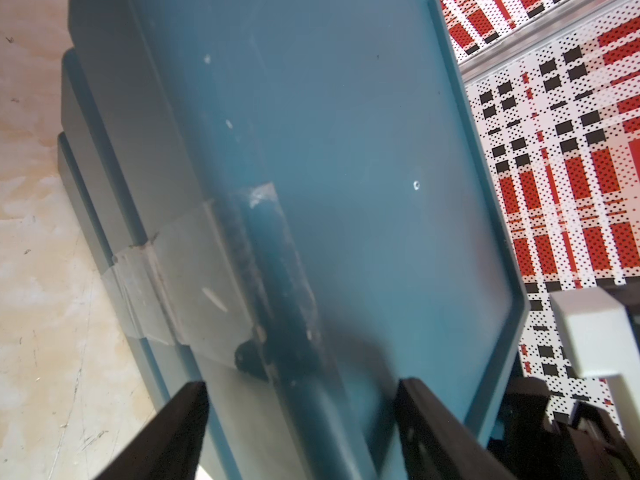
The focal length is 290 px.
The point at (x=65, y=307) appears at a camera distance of 19.9cm.
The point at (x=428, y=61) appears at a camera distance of 16.8cm.
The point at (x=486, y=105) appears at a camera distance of 65.9cm.
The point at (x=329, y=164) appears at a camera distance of 9.4cm.
